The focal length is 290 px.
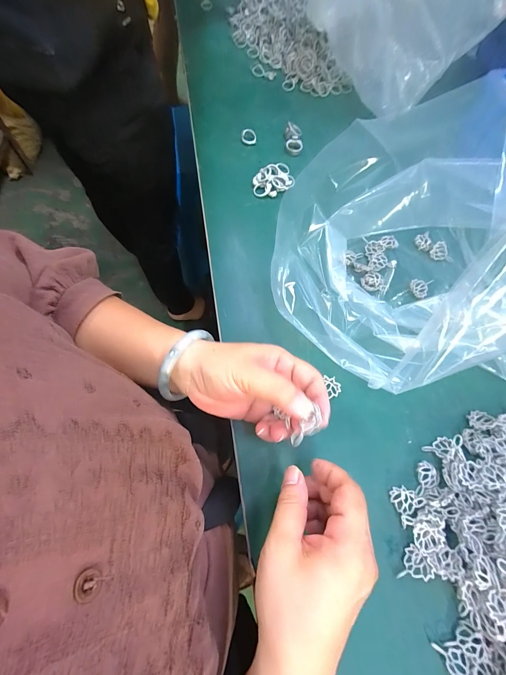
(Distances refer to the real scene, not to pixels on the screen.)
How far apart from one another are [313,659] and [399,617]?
0.426 feet

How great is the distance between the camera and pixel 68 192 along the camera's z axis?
4.482 feet

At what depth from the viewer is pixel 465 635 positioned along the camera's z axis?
0.730ft

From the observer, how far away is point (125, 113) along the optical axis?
46.4 centimetres

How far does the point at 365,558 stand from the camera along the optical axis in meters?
0.166

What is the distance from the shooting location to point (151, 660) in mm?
133

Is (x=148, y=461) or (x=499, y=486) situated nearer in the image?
(x=148, y=461)

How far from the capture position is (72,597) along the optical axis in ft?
0.422

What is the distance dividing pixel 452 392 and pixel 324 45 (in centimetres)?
61.2

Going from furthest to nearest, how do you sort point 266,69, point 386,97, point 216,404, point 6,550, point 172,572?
point 266,69 > point 386,97 > point 216,404 > point 172,572 > point 6,550

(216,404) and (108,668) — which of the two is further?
(216,404)

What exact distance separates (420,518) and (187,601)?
0.199 m

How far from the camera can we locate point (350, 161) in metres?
0.255

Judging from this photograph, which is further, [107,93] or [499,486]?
[107,93]

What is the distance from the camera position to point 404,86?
1.536 feet

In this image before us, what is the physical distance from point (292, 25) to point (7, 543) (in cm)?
79.1

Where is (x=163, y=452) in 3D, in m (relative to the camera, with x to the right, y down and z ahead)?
(-0.060, 0.077, 0.192)

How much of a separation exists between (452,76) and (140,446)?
764 millimetres

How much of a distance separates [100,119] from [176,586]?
23.68 inches

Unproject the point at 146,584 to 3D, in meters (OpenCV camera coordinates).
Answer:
(-0.055, 0.128, 0.149)

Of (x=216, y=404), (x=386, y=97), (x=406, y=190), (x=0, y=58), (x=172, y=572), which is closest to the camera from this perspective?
(x=172, y=572)

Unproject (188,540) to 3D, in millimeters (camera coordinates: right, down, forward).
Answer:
(-41, 130, 185)

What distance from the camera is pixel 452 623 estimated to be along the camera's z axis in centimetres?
22.9
